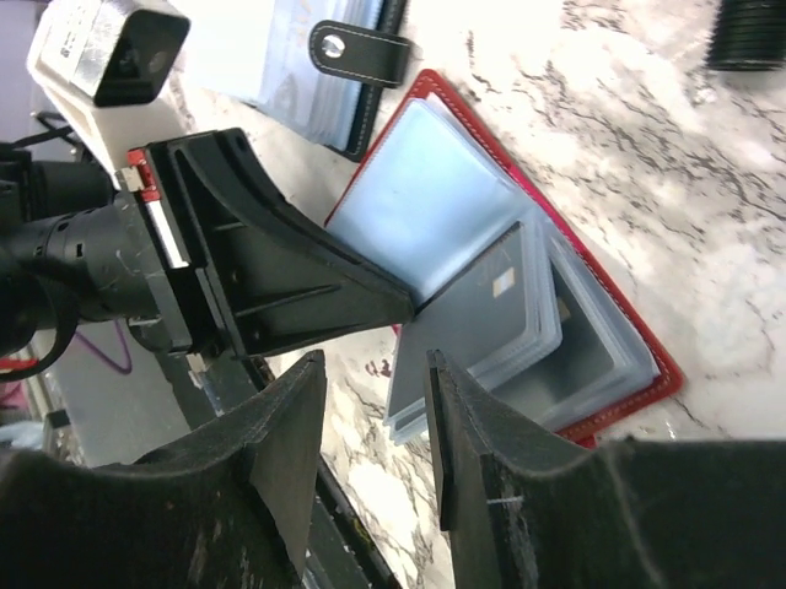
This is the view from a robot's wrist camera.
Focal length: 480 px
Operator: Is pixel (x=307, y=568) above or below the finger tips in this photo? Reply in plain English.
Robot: In the photo, pixel (x=307, y=568) is below the finger tips.
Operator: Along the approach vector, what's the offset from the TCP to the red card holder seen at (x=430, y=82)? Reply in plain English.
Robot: Projected onto the approach axis, the distance from the fingertips to the red card holder seen at (x=430, y=82) comes to 11.9 centimetres.
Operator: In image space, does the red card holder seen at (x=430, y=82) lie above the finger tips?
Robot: Yes.
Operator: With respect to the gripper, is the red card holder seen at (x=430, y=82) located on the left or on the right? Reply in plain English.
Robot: From the hand's current position, the red card holder seen at (x=430, y=82) is to the right.
